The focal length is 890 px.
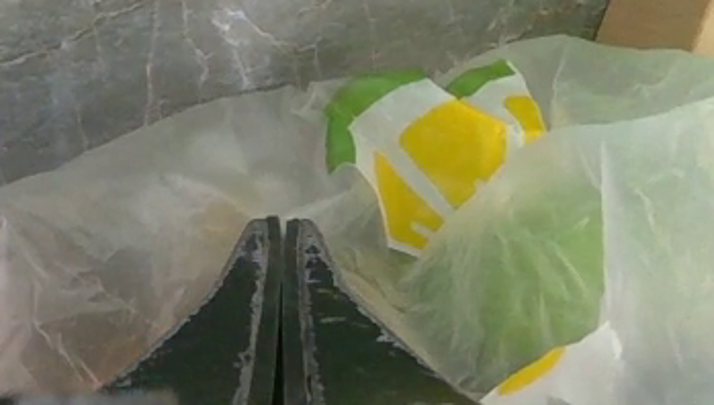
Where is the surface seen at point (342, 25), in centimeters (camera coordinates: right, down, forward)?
(-0.3, -3.9, 19.3)

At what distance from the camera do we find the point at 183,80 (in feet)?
0.561

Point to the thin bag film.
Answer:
[88, 246]

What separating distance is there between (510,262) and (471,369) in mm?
22

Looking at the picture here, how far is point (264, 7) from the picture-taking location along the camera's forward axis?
0.178m

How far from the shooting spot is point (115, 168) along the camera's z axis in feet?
0.527

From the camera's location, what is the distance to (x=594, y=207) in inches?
6.95

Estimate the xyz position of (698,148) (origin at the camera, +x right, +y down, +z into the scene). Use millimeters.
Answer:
(68, -11, 182)

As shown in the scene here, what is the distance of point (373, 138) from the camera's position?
18.1 cm

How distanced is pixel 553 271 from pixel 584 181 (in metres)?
0.020

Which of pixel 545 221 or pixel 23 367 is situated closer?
pixel 23 367

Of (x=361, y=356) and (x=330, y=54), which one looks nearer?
(x=361, y=356)

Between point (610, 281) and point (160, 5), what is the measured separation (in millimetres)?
99

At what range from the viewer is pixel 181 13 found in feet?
0.543

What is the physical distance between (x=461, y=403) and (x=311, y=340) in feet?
0.066

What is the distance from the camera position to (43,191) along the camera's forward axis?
0.153 m

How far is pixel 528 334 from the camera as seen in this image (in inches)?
6.64

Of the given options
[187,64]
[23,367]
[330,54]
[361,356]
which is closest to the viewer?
[361,356]

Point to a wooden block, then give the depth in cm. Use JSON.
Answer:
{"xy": [678, 15], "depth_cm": 24.0}
